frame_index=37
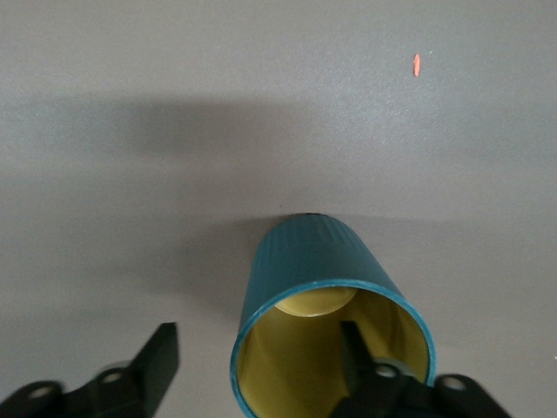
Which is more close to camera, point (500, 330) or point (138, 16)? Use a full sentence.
Of point (500, 330) and point (138, 16), the shallower in depth is point (138, 16).
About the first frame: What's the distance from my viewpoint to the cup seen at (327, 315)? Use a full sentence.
The cup seen at (327, 315) is at a depth of 225 mm.
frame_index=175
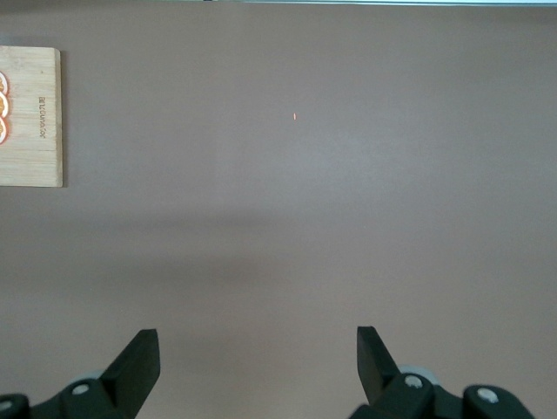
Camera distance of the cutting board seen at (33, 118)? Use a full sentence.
The camera is separated from the cutting board seen at (33, 118) by 584 mm.
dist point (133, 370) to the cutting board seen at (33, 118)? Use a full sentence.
The segment joining point (133, 370) and the cutting board seen at (33, 118) has a length of 636 mm.
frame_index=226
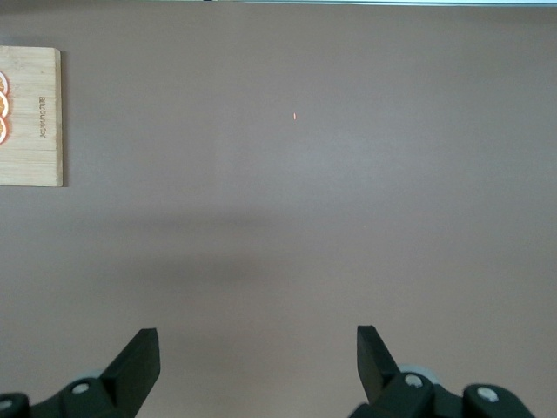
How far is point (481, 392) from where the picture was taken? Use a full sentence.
The photo places point (481, 392) at a depth of 97 mm.
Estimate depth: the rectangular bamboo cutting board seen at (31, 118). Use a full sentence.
The rectangular bamboo cutting board seen at (31, 118) has a depth from the camera of 585 mm.
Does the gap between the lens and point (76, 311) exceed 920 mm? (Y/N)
N.
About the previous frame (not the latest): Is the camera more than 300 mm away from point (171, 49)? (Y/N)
Y.
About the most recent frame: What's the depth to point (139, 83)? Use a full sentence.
From the lens, point (139, 83) is about 591 mm away.
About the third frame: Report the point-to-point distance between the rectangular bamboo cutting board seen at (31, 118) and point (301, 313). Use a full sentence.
The distance of the rectangular bamboo cutting board seen at (31, 118) from point (301, 313) is about 591 mm.
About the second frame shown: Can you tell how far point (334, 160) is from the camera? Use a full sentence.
The camera sees point (334, 160) at a depth of 596 mm.
